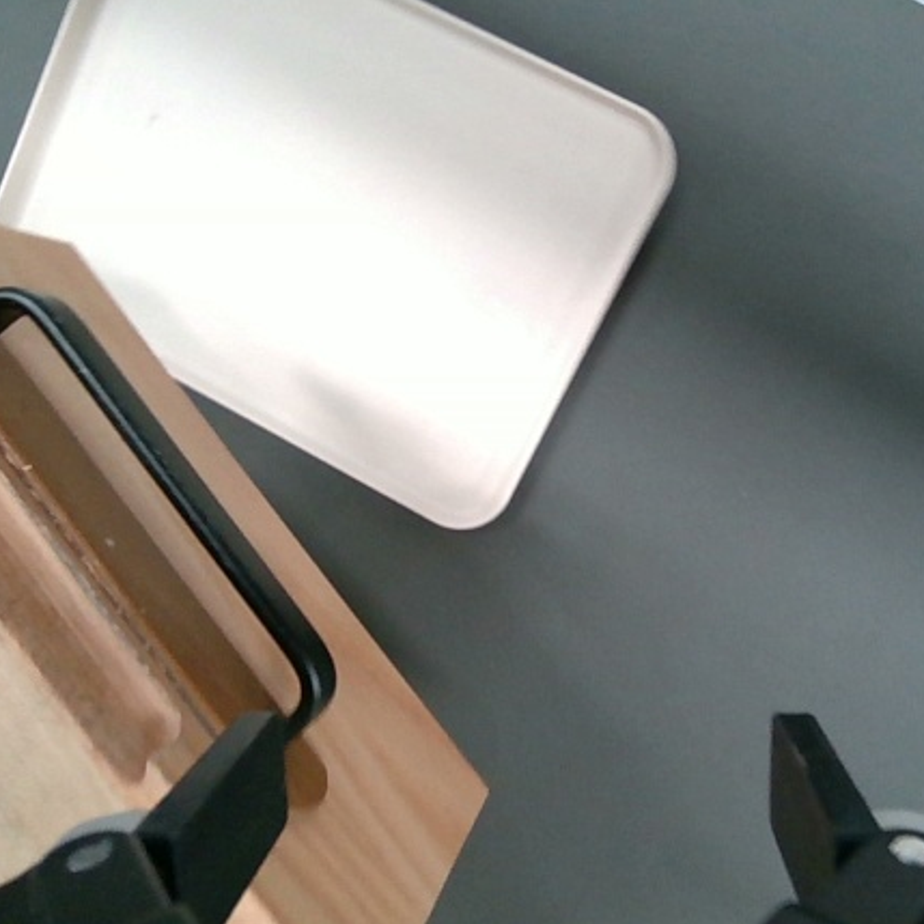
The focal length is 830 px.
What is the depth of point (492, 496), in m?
0.505
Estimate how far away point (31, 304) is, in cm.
24.8
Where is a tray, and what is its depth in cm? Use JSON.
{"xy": [367, 218], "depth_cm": 50.0}
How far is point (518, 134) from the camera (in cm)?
48.5
